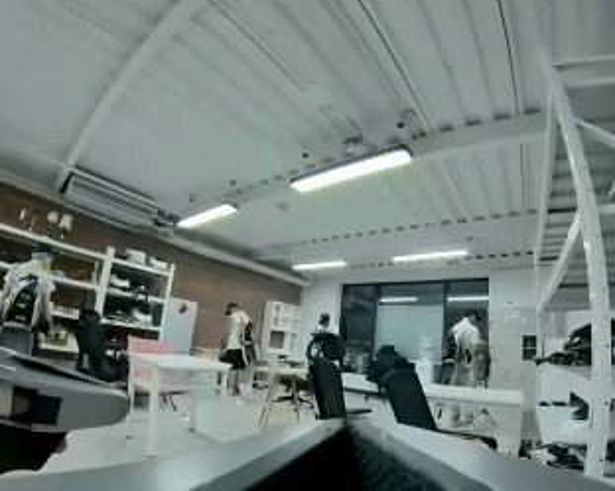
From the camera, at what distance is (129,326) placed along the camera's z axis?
12.653 feet

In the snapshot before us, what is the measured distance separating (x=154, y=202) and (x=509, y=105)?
4627 mm

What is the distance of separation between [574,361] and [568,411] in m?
0.80

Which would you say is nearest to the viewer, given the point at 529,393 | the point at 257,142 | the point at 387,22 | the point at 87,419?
the point at 87,419

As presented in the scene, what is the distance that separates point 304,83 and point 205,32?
2.558ft

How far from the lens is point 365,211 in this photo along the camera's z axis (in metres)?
4.09

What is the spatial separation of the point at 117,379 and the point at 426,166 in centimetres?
422.4

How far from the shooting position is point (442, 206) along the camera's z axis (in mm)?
3608

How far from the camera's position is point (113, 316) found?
12.331ft

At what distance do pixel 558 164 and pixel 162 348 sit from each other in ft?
14.56

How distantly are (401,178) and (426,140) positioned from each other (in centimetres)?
78.6

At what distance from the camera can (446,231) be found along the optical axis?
4.05m

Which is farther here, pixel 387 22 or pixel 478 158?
pixel 478 158

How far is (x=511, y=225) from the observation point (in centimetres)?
343.6

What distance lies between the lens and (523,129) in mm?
1879

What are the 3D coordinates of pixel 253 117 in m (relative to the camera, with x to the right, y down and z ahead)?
(-0.495, -1.137, 2.584)

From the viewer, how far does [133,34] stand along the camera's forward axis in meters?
1.76

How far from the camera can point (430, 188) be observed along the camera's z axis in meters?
3.26

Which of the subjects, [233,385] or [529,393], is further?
[233,385]

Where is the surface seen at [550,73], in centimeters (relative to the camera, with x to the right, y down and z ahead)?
(68.1, -52.4, 63.9)

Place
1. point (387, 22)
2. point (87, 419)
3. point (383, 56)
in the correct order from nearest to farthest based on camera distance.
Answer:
point (87, 419), point (387, 22), point (383, 56)

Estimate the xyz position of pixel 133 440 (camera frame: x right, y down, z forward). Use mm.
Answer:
(-1614, 1678, 2189)

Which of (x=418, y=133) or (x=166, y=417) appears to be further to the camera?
(x=166, y=417)
